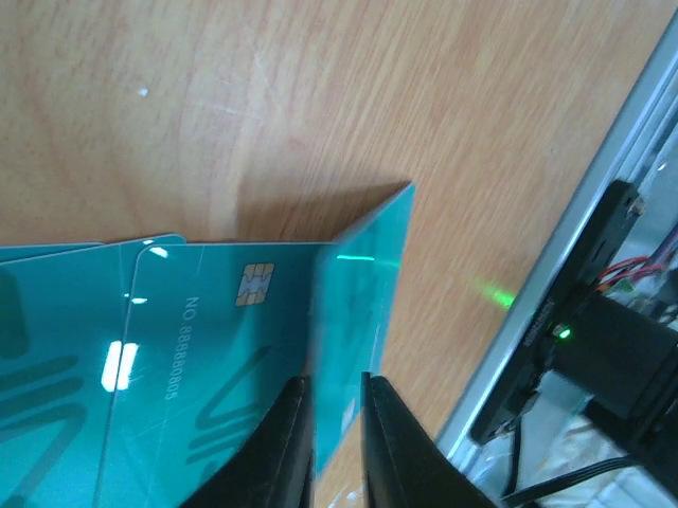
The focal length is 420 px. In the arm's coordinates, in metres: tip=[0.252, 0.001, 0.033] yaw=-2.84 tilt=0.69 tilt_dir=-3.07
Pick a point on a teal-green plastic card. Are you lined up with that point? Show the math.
Teal-green plastic card: at (217, 333)
Spot straight below the gripper: (279, 335)
Gap right in the image ≈ -0.016 m
Gap up in the image ≈ 0.011 m
Image right, in the arm's axes = (cos(yaw), sin(yaw)) = (cos(-2.84), sin(-2.84)) = (-0.955, -0.297)
Image up, in the arm's axes = (-sin(yaw), cos(yaw)) = (0.297, -0.955)
Move = gap right · image right + gap up · image up = -0.016 · (-0.955, -0.297) + 0.011 · (0.297, -0.955) = (0.019, -0.006) m
Target = tip + move = (0.252, 0.001) + (0.019, -0.006) = (0.271, -0.005) m
Length of the move = √(0.019² + (-0.006)²) = 0.01992 m
Lined up (within 0.02 m)? 0.01992 < 0.02, so yes
